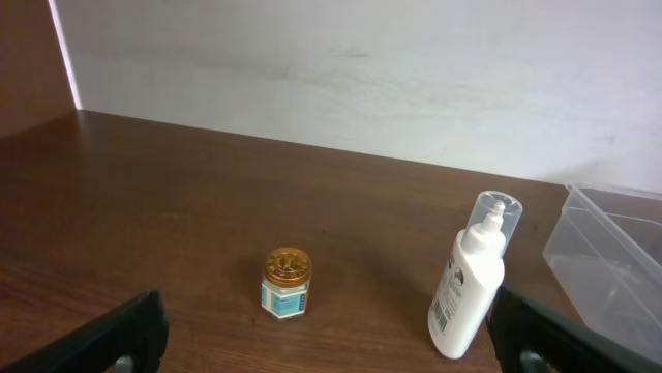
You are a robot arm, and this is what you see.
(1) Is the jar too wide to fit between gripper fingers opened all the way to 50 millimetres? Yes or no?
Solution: no
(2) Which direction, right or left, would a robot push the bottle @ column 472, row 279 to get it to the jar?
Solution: left
